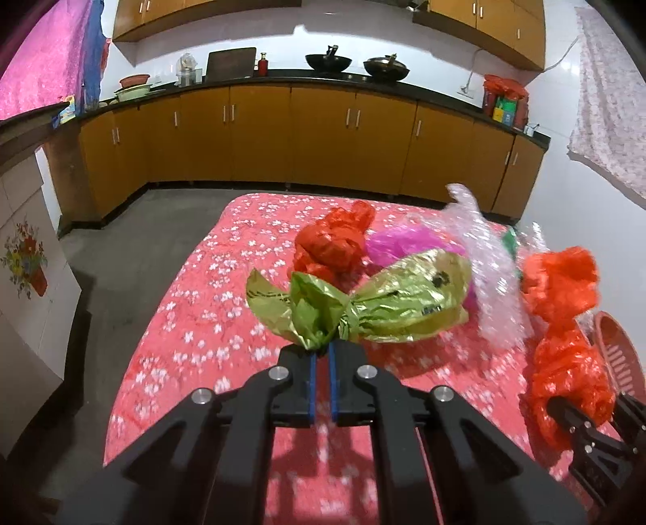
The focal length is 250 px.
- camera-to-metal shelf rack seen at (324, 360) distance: Not in view
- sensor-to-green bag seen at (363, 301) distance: 5.4 in
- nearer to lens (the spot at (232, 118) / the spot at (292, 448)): The spot at (292, 448)
